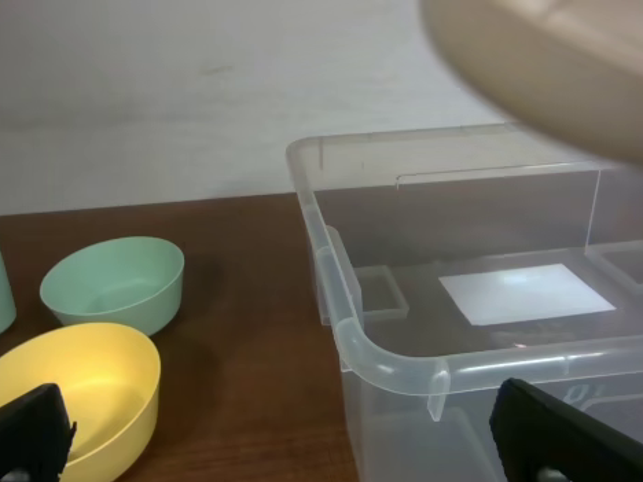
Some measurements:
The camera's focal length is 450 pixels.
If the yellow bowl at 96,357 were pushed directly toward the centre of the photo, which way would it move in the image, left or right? right
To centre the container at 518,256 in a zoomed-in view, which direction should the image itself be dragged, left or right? left
